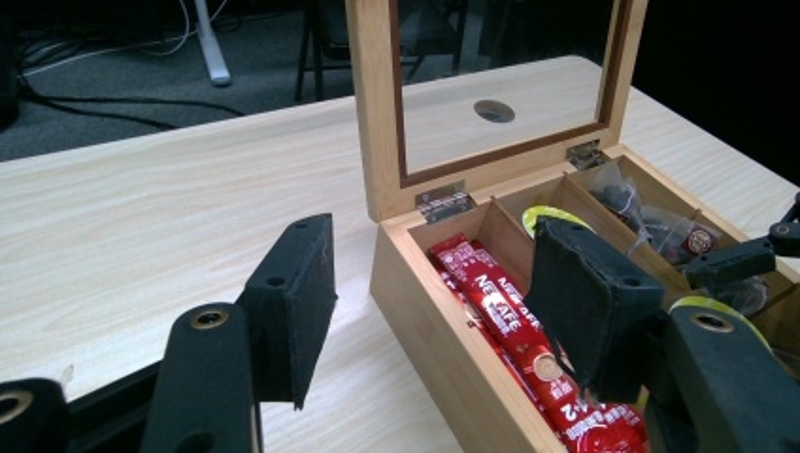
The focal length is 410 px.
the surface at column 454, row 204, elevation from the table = 0.073m
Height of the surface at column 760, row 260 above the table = 0.109m
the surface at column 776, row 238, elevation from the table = 0.119m
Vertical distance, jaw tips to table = 0.167m
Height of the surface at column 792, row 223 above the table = 0.125m
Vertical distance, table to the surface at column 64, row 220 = 0.000m
